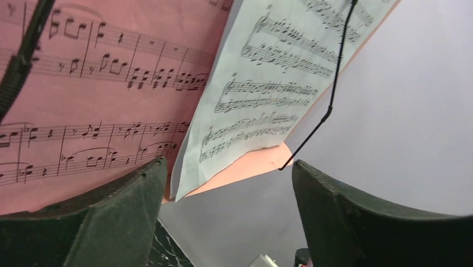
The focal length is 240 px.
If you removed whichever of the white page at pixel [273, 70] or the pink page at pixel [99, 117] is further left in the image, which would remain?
the white page
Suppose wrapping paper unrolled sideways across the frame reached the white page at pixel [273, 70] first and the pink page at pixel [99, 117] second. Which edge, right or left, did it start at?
right
